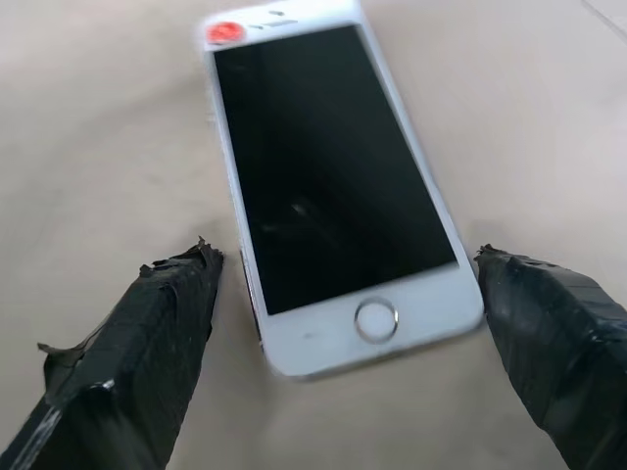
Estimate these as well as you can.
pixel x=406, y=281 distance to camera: 9 cm
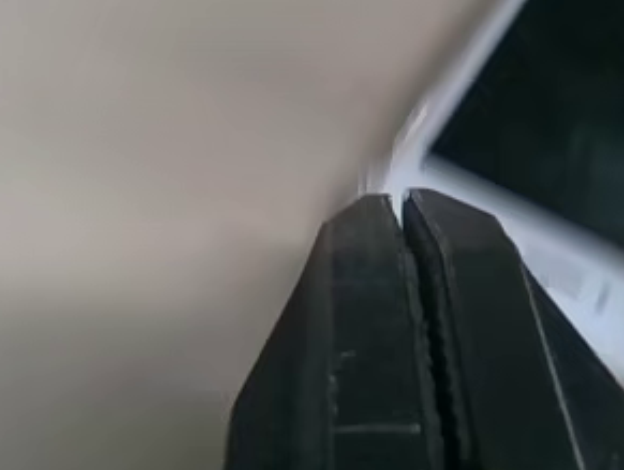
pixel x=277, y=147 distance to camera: 13 cm
